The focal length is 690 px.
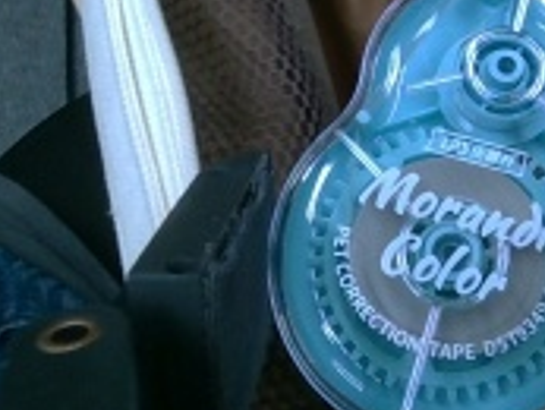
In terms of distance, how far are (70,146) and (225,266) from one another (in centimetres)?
30.0

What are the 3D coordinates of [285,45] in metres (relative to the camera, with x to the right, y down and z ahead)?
(0.004, -0.043, 0.182)

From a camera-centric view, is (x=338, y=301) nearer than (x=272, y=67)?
Yes

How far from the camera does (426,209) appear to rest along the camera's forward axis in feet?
0.29

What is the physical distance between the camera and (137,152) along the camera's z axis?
0.15 metres

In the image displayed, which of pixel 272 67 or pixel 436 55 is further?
pixel 272 67

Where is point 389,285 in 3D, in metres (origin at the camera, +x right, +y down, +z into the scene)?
(0.015, 0.010, 0.089)

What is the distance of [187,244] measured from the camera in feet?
0.26

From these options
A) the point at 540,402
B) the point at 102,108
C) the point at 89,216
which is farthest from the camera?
the point at 89,216

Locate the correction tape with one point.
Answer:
(461,162)

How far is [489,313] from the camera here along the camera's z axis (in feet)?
0.28

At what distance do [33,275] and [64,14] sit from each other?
2.989 feet

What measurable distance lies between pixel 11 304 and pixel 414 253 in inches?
9.04

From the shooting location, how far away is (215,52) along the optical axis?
184mm

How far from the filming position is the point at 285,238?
9.4cm

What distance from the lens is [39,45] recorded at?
3.681 ft

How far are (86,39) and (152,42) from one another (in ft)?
0.10

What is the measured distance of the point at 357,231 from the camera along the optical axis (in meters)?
0.09
